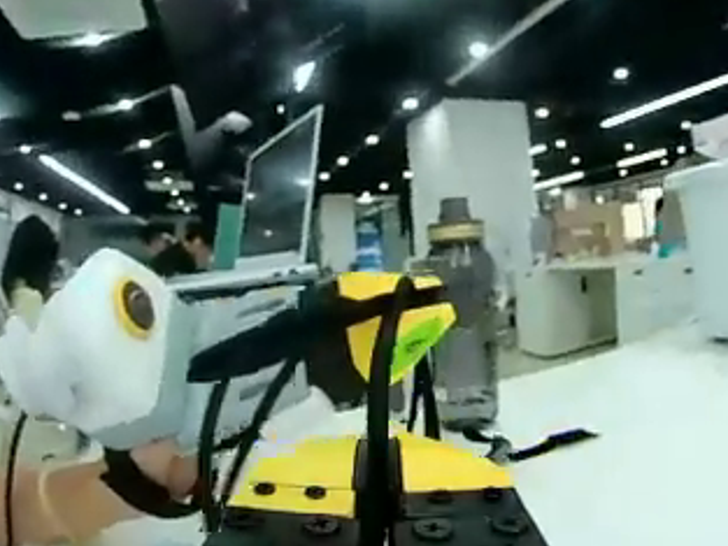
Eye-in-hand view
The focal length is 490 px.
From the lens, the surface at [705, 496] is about 25.5 cm away.
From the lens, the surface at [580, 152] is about 548.3 cm away.
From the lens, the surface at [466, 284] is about 49.5 cm away.
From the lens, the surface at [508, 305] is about 442.2 cm away.
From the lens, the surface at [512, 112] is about 532.1 cm away.
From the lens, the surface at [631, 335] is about 280.7 cm away.
